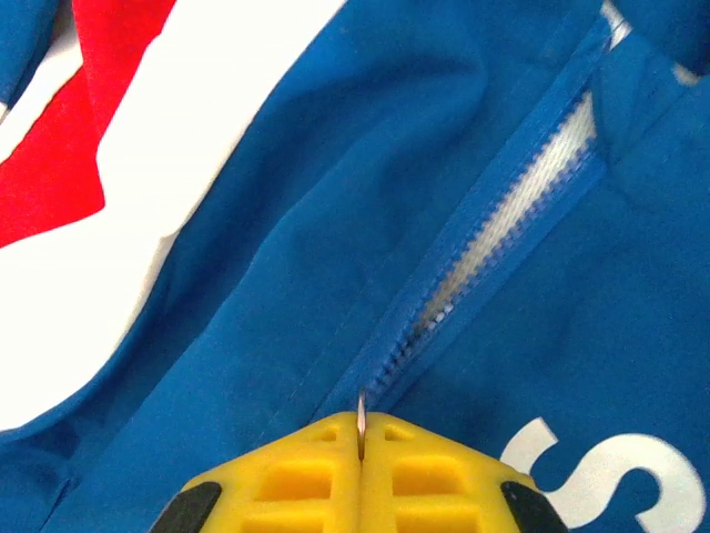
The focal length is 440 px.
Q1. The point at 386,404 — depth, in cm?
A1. It's about 11.1 cm away.

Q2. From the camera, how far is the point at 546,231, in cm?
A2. The camera is 10.6 cm from the point at 546,231.

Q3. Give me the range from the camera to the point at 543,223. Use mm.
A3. That's 106 mm.

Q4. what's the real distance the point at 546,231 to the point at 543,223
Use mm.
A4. They're about 2 mm apart.

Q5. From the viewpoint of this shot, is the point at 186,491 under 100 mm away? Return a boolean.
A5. True

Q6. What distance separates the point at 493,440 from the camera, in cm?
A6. It's roughly 10.6 cm from the lens.

